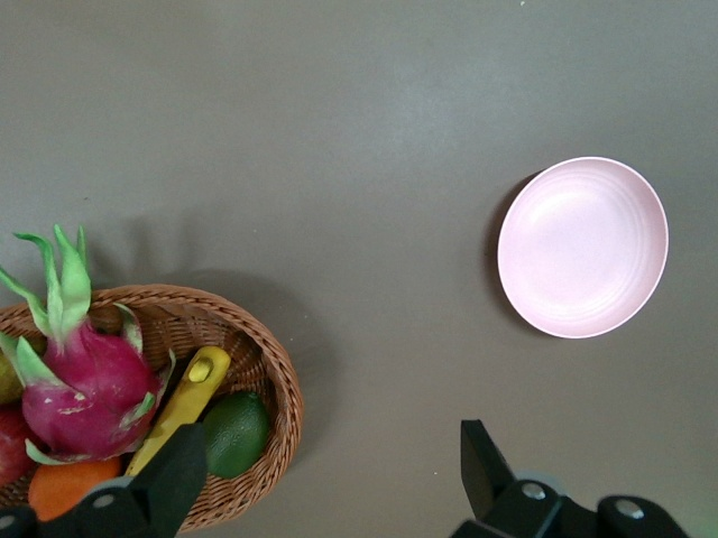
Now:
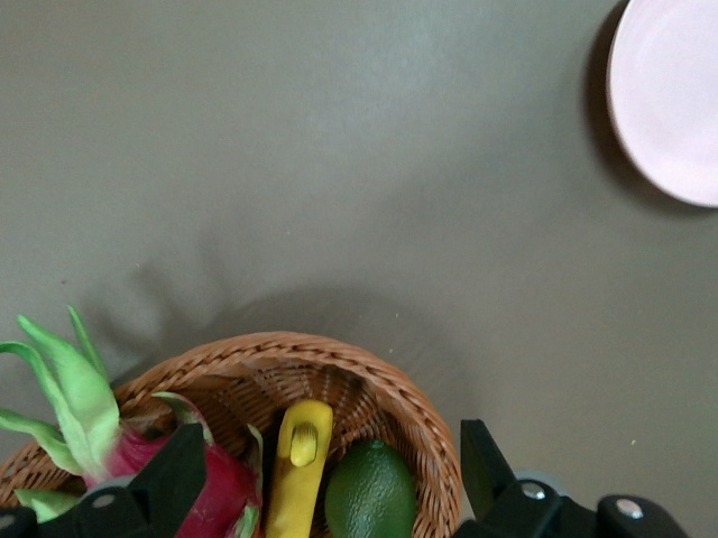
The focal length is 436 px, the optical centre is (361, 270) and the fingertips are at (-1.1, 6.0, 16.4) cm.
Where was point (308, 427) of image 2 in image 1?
[208, 360]
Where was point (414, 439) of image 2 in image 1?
[279, 402]
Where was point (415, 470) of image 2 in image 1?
[273, 425]
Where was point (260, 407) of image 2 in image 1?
[184, 342]
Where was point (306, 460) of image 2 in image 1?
[198, 379]
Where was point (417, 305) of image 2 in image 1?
[321, 315]
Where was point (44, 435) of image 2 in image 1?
[34, 302]
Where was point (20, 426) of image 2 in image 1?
[21, 291]
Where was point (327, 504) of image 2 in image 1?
[203, 423]
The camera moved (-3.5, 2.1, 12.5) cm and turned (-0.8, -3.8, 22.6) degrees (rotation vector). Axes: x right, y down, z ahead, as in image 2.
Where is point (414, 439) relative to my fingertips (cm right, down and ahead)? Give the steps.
Same point in image 1: (279, 402)
Lens distortion: small
Without the rotation = (279, 402) rotated by (0.8, 3.8, -22.6) degrees = (363, 410)
Disparity in x = 363 - 414 = -51 px
Pixels from centre = 363 - 361 = 2 px
Depth = (focal length × move right - pixels from centre × move ahead) / disparity = (436 × (-3.5) - 2 × 12.5) / (-51) = (-1526 - 25) / (-51) = -1551 / (-51) = 30.4 cm
Right of the camera = (x - centre x) × depth / focal length = (414 - 361) × 30.4 / 436 = 3.7 cm
Down from the camera = (y - centre y) × depth / focal length = (439 - 270) × 30.4 / 436 = 11.8 cm
Offset = (right, down, depth) - fingertips = (3.7, 11.8, 30.4) - (-1.1, 6.0, 16.4) = (4.8, 5.8, 14.0) cm
Between the fingers? no
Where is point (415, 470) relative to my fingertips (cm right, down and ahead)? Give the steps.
Same point in image 1: (273, 425)
Lens distortion: small
Without the rotation = (273, 425) rotated by (0.8, 3.8, -22.6) degrees = (366, 433)
Disparity in x = 366 - 415 = -49 px
Pixels from centre = 366 - 361 = 5 px
Depth = (focal length × move right - pixels from centre × move ahead) / disparity = (436 × (-3.5) - 5 × 12.5) / (-49) = (-1526 - 62.5) / (-49) = -1588.5 / (-49) = 32.4 cm
Right of the camera = (x - centre x) × depth / focal length = (415 - 361) × 32.4 / 436 = 4.0 cm
Down from the camera = (y - centre y) × depth / focal length = (470 - 270) × 32.4 / 436 = 14.9 cm
Offset = (right, down, depth) - fingertips = (4.0, 14.9, 32.4) - (-1.1, 6.0, 16.4) = (5.1, 8.9, 16.0) cm
Between the fingers? no
